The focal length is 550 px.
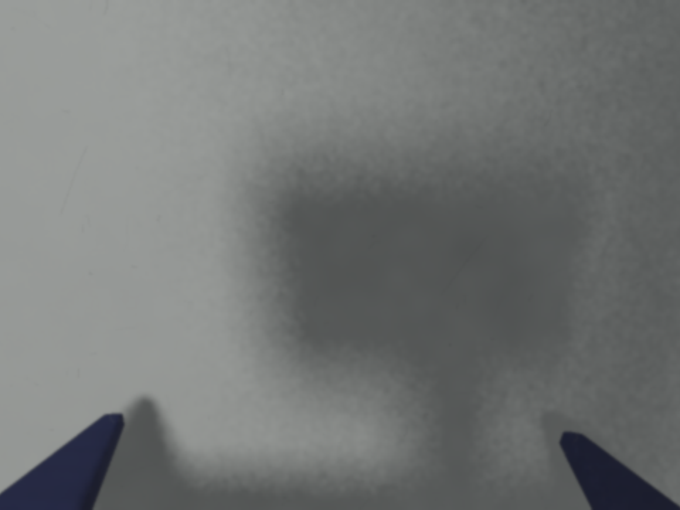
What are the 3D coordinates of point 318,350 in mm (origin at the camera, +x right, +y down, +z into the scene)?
(-5, 19, 110)

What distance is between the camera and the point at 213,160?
3.56 inches

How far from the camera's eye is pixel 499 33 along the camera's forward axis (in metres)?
0.085

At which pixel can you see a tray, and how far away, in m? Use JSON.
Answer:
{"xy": [296, 250], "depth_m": 0.099}

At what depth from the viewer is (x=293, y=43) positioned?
83 millimetres

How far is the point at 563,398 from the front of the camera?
12.1cm

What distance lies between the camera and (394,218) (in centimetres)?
9.8

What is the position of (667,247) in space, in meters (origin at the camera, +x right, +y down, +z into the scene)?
(0.059, -0.001, 0.105)

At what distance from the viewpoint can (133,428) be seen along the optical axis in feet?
0.382

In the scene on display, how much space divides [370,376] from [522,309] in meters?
0.032

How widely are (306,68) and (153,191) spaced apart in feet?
0.108

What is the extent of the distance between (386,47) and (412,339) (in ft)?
0.181

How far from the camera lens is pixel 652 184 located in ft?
0.324

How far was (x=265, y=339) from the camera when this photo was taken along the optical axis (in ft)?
0.354
